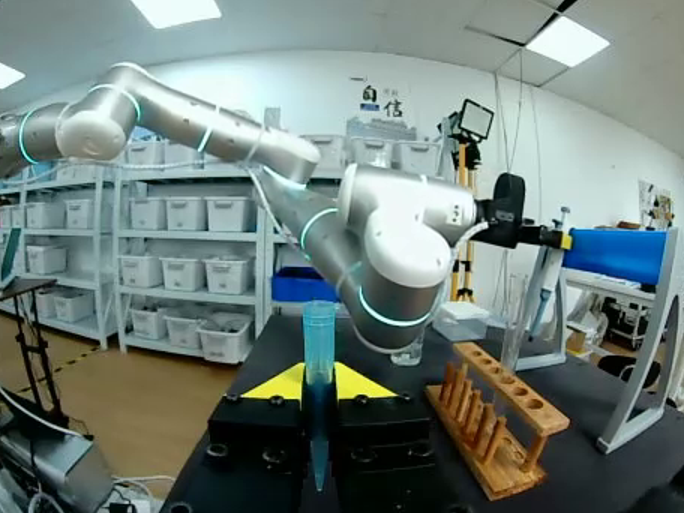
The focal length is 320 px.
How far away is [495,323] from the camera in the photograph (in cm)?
71.7

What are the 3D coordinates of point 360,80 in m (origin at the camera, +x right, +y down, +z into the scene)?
(0.182, -1.520, 2.437)

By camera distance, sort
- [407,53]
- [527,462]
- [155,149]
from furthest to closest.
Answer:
1. [407,53]
2. [155,149]
3. [527,462]

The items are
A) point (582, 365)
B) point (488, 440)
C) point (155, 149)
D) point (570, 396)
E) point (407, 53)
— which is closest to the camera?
point (488, 440)

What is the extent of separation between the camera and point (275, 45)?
2.31m

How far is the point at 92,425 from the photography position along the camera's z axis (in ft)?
3.45

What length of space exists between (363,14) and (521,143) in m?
1.85

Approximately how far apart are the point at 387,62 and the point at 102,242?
3.04 meters

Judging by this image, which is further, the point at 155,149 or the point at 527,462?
the point at 155,149

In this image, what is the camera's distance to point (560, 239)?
1.344 feet

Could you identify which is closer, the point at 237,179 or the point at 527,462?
the point at 527,462

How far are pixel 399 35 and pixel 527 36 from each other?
3.585ft

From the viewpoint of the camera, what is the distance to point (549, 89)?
250.8 centimetres

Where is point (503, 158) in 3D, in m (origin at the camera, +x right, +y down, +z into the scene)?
(1.502, -0.893, 2.558)

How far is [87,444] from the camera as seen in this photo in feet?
1.99

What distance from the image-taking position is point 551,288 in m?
0.43

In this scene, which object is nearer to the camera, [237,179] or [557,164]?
[237,179]

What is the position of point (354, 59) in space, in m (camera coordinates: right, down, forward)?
(0.138, -1.743, 2.417)

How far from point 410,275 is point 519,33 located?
2.67m

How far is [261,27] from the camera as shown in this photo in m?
2.01

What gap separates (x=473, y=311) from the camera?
2.358 feet

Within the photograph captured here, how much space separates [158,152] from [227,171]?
588 millimetres

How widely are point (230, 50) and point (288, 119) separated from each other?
93.0 cm
